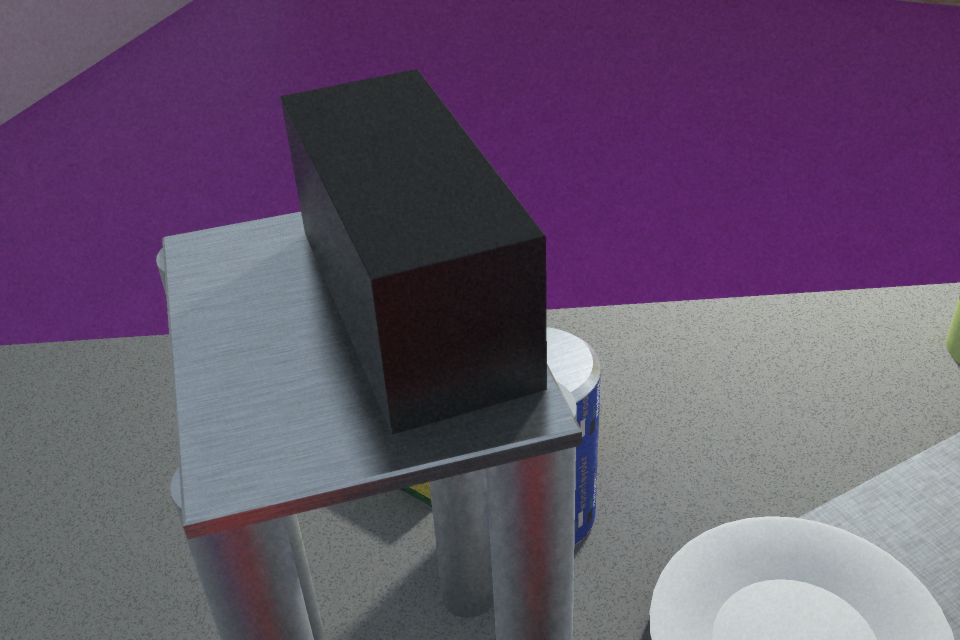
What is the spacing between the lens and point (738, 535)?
1.921 ft

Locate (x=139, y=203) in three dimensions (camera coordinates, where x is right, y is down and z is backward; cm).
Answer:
(-81.7, -28.0, -249.5)

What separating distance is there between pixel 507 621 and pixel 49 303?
2040mm

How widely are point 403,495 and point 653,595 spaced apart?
16.9cm

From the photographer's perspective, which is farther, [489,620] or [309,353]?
[489,620]

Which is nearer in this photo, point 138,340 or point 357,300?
point 357,300

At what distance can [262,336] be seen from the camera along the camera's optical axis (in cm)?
36.1

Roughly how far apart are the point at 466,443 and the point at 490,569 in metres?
0.26

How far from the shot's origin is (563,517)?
34.5 cm

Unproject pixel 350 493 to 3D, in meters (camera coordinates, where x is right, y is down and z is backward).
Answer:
(-0.038, 0.051, -0.307)

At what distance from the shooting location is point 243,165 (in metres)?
2.62

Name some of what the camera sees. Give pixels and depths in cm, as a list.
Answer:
- block [419,248]: 29.3 cm

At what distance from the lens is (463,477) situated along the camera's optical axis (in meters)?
0.50

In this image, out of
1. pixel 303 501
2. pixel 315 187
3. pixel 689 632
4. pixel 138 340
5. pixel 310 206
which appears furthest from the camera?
pixel 138 340

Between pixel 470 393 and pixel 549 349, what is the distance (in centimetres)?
23.8

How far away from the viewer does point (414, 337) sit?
0.984ft

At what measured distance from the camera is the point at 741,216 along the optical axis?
91.85 inches

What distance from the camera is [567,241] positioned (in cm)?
228.7
